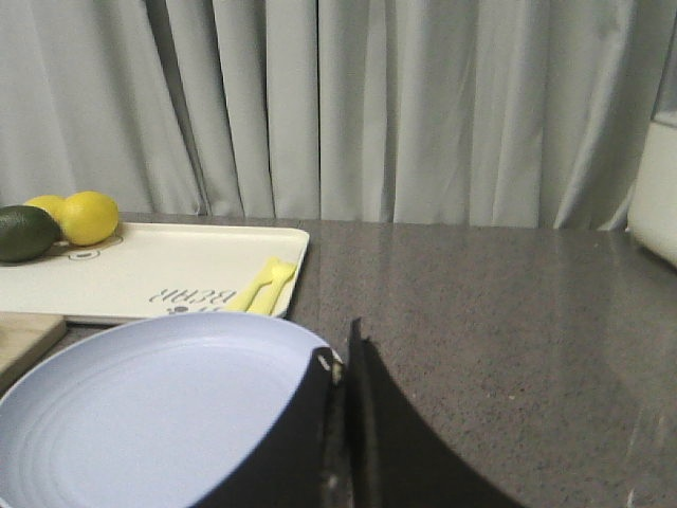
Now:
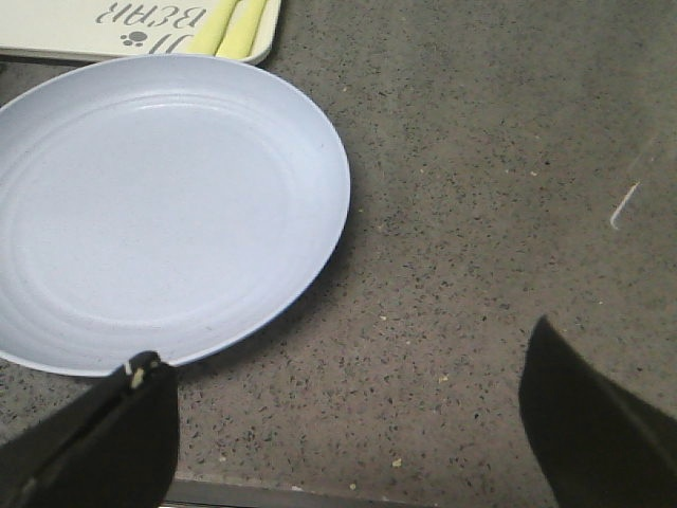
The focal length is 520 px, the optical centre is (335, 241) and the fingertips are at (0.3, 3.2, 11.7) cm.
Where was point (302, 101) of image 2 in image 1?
[311, 339]
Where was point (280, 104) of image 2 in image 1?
[293, 343]
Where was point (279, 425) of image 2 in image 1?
out of view
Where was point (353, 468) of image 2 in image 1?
out of view
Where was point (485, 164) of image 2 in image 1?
[468, 391]
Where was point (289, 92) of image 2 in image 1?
[301, 334]
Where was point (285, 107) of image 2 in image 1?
[297, 345]
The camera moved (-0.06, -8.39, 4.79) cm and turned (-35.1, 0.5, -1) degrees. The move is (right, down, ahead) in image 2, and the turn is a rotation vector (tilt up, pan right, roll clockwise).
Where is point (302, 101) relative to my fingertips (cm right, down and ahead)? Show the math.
Match in image 1: (311, 339)
Lens distortion: small
Corrected for the turn = (311, 339) rotated by (35.1, -0.5, 1) degrees = (305, 4)
Disparity in y = 4 − 101 = -97 px
Pixels from centre = 4 − 241 = -237 px
Depth = (focal length × move down − pixels from centre × move ahead) ÷ disparity = (520 × (-8.39) − (-237) × 4.79) ÷ (-97) = (-4362.8 − (-1135.23)) ÷ (-97) = -3227.57 ÷ (-97) = 33.3 cm
Right of the camera = (x − centre x) × depth ÷ focal length = (302 − 335) × 33.3 ÷ 520 = -2.1 cm
Down from the camera = (y − centre y) × depth ÷ focal length = (101 − 241) × 33.3 ÷ 520 = -9.0 cm
Offset = (right, down, depth) − fingertips = (-2.1, -9.0, 33.3) − (0.3, 3.2, 11.7) = (-2.4, -12.2, 21.6) cm
Between the fingers? no
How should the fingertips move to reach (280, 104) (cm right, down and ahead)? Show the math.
Match in image 1: (293, 343)
Lens distortion: small
Corrected for the turn = (293, 343) rotated by (35.1, -0.5, 1) degrees = (286, 9)
Disparity in y = 9 − 104 = -95 px
Pixels from centre = 9 − 241 = -232 px
Depth = (focal length × move down − pixels from centre × move ahead) ÷ disparity = (520 × (-8.39) − (-232) × 4.79) ÷ (-95) = (-4362.8 − (-1111.28)) ÷ (-95) = -3251.52 ÷ (-95) = 34.2 cm
Right of the camera = (x − centre x) × depth ÷ focal length = (280 − 335) × 34.2 ÷ 520 = -3.6 cm
Down from the camera = (y − centre y) × depth ÷ focal length = (104 − 241) × 34.2 ÷ 520 = -9.0 cm
Offset = (right, down, depth) − fingertips = (-3.6, -9.0, 34.2) − (0.3, 3.2, 11.7) = (-3.9, -12.2, 22.5) cm
Between the fingers? no
